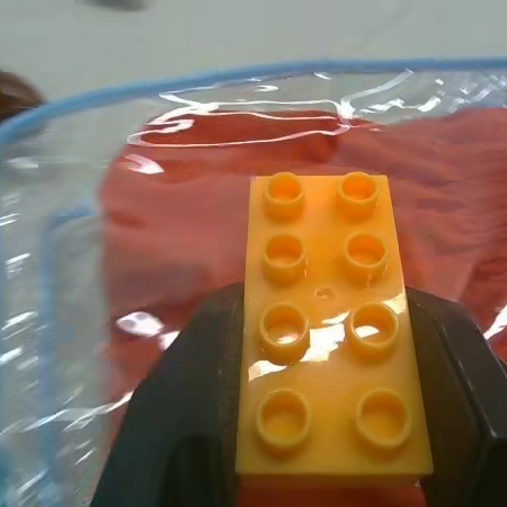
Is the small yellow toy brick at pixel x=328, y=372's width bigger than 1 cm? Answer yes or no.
Yes.

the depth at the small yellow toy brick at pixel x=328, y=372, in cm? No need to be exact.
8 cm.

